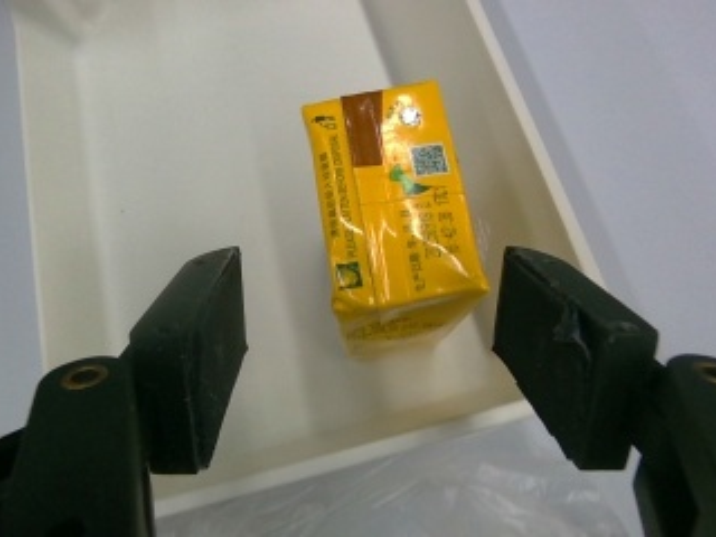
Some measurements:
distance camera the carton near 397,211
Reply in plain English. The carton near 397,211 sits 129 mm from the camera.
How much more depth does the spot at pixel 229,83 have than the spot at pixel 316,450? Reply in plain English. Taking the spot at pixel 316,450 as the reference, the spot at pixel 229,83 is farther away by 69 mm.
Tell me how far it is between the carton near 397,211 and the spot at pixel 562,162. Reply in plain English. The carton near 397,211 and the spot at pixel 562,162 sit about 160 mm from each other.
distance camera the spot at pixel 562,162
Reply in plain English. The z-distance from the camera to the spot at pixel 562,162 is 252 mm.
